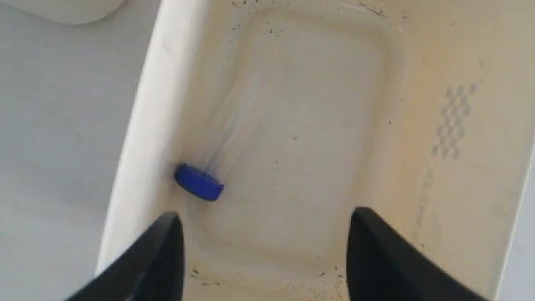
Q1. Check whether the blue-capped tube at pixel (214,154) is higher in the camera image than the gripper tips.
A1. Yes.

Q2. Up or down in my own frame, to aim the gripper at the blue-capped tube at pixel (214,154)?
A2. Down.

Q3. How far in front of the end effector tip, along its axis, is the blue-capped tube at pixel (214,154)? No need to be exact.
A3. 21 cm.

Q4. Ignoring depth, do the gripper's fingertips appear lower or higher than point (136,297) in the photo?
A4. Higher.

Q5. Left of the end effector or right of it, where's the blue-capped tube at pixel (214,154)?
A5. Left.

